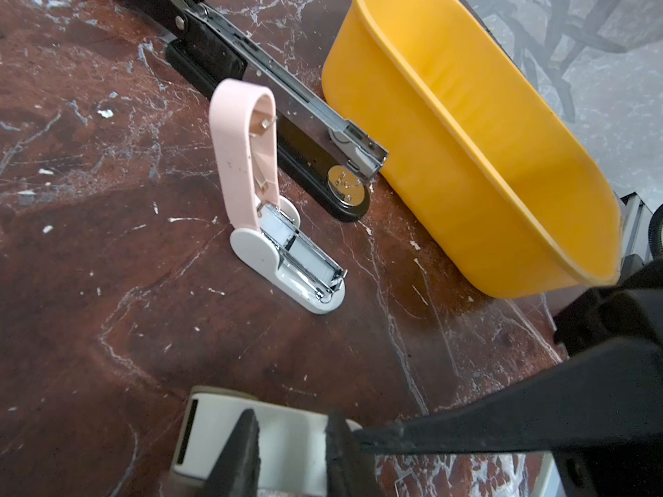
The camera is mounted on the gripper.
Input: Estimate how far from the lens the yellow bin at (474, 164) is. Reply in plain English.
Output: Maybe 19.3 centimetres.
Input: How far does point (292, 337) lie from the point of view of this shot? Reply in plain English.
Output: Point (292, 337) sits about 15.5 centimetres away.
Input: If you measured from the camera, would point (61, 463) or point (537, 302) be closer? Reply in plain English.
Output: Closer: point (61, 463)
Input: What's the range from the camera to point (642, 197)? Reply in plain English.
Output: It's roughly 58.7 centimetres from the lens.
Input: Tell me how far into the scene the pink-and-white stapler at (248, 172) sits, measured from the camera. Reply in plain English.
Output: The camera is 11.4 centimetres from the pink-and-white stapler at (248, 172).
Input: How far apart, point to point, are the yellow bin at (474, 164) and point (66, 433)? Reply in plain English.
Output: roughly 22.2 centimetres
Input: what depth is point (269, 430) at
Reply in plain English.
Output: Looks like 9.9 centimetres.
